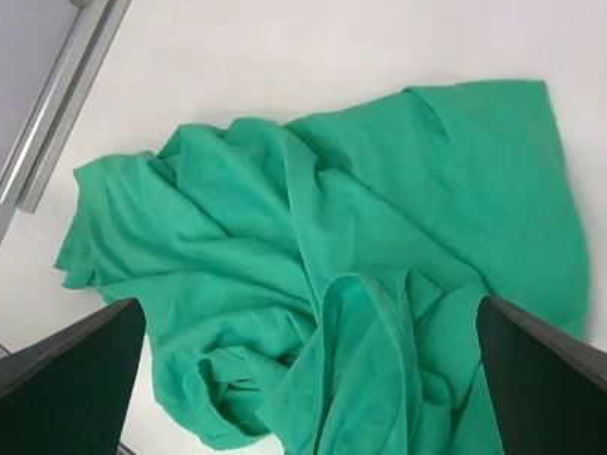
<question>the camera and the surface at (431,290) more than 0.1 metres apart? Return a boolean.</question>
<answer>True</answer>
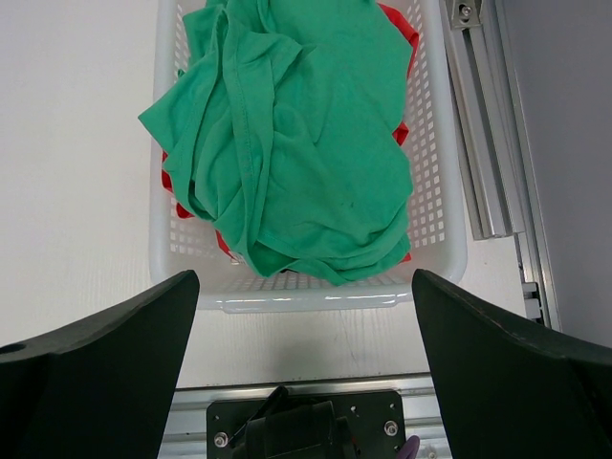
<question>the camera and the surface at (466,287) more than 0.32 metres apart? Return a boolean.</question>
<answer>True</answer>
